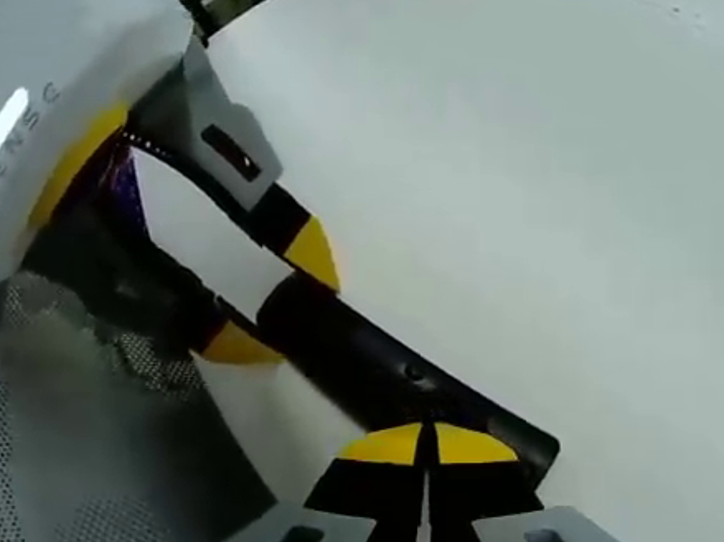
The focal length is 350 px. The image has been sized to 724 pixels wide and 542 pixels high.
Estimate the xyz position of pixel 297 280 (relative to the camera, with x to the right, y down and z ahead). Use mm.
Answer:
(-34, 5, 183)

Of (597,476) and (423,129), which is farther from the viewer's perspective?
(423,129)

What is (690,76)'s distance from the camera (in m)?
0.155

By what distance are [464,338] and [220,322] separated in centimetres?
10.7

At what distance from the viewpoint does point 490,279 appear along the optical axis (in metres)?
0.156

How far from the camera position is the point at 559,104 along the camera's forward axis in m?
0.185

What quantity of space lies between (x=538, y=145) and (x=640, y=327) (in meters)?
0.120

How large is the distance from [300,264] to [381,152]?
0.103 meters

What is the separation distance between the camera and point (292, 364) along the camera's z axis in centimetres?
17.4

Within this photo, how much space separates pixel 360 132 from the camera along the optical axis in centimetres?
23.1

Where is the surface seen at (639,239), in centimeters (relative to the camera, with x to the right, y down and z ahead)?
(13.8, -1.5, 13.4)

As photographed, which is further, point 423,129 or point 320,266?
point 423,129

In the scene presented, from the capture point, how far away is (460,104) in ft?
0.696

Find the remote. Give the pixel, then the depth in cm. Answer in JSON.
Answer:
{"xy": [365, 368], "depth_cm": 14.7}

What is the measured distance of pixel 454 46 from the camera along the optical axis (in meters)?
0.248

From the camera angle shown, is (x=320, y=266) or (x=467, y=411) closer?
(x=467, y=411)

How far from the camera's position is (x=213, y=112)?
0.338ft

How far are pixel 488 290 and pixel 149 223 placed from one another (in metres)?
0.303
